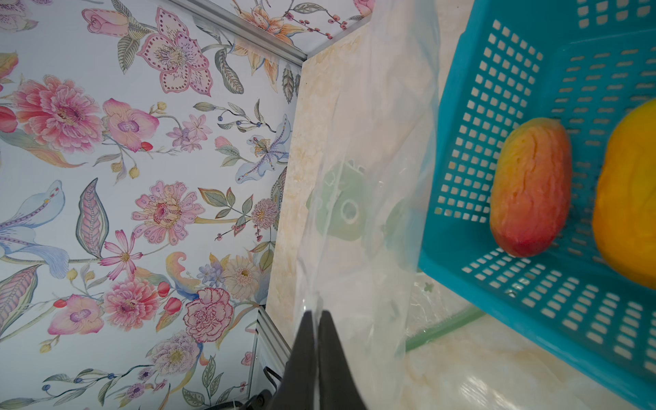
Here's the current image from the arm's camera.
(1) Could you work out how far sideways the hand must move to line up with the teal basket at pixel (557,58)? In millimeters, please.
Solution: right: 227 millimetres
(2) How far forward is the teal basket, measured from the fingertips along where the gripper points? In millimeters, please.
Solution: 192 millimetres
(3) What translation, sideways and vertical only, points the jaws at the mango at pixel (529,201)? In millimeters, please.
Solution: right: 170 millimetres, up: 0 millimetres
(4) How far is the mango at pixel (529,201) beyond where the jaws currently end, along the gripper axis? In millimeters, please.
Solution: 105 millimetres
